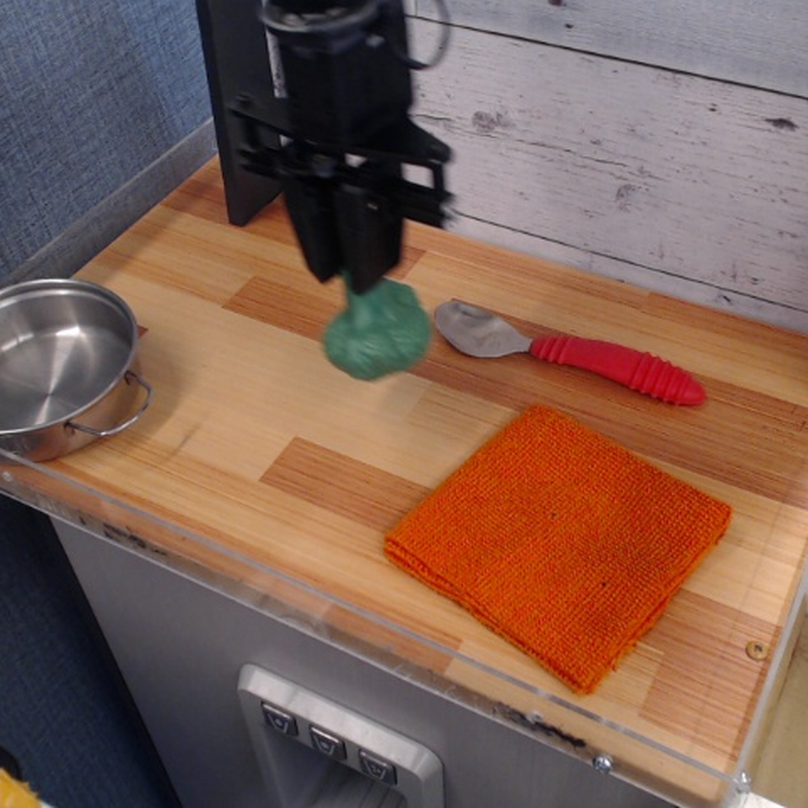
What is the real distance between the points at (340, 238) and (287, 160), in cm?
4.4
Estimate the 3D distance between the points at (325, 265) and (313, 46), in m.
0.099
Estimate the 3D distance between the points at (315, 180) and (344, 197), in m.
0.023
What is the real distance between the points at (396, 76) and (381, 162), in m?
0.034
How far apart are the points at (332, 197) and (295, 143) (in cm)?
2.7
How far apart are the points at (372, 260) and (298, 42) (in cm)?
9.0
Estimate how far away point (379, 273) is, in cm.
42.6
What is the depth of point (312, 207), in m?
0.411
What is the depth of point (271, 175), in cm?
42.1
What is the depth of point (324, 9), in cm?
35.0
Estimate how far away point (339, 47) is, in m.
0.357
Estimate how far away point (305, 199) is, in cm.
40.5
